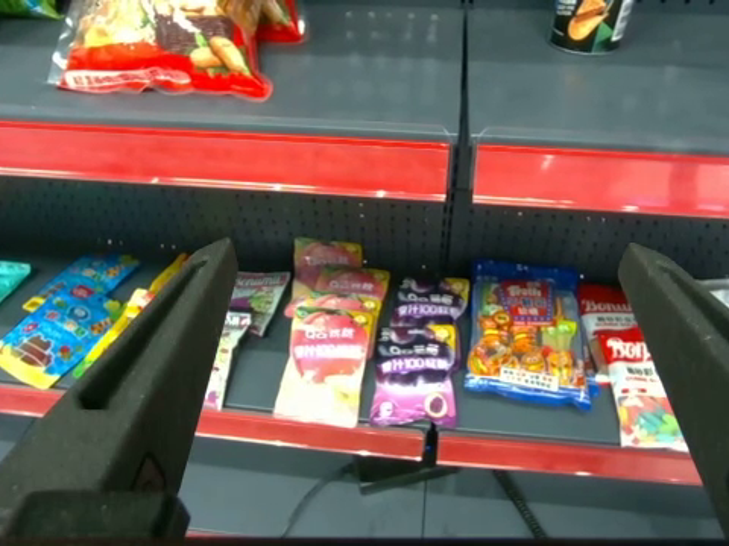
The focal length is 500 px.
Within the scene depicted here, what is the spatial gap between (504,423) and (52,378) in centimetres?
62.8

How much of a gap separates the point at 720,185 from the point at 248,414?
563mm

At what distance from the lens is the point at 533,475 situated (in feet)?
3.05

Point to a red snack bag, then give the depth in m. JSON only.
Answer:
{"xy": [158, 44], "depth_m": 0.407}

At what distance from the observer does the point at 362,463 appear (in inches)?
36.70

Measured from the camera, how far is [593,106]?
0.37m

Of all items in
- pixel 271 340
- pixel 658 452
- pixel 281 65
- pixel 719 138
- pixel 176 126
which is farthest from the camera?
pixel 271 340

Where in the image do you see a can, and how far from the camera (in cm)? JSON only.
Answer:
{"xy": [594, 23], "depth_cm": 43.0}

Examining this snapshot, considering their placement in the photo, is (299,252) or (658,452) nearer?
(658,452)

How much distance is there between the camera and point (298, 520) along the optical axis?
35.18 inches

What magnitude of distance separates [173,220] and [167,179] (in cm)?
49.2

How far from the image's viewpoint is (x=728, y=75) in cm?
40.5

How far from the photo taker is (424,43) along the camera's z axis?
0.48 metres

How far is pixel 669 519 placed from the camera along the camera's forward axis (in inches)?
33.91

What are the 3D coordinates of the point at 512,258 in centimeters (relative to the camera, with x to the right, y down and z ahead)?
(23.2, -2.2, 77.5)

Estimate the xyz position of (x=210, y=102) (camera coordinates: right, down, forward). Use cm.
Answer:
(-11.9, -13.2, 40.0)

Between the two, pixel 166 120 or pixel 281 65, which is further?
pixel 281 65

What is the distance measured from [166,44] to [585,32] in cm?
35.4

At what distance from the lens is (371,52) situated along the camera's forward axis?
1.525ft
